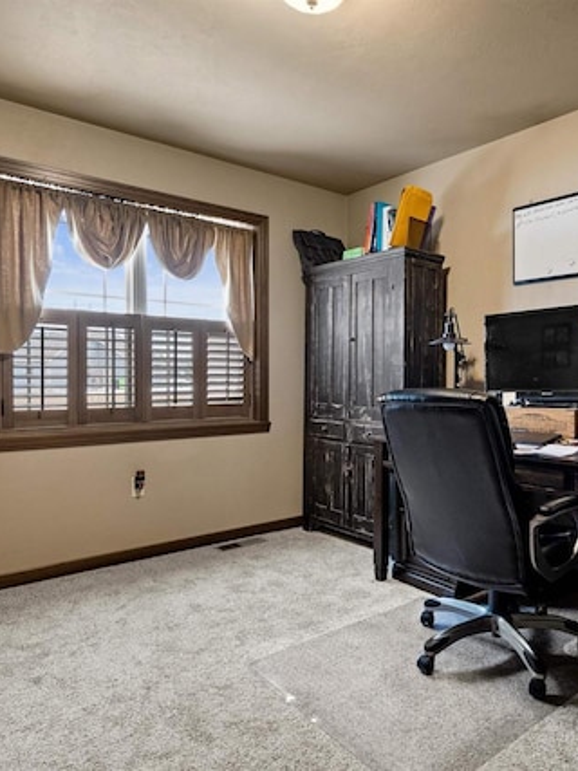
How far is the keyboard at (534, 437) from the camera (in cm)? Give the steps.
Opposite edges: (511, 437), (562, 438)
Physical span ≈ 25.9 cm
Span in the image = √((562 - 511)² + (438 - 437)²) = 51 px
Focal length ≈ 560 px
Depth = focal length · physical span / span in the image = 560 · 25.9 / 51 = 284.4 cm
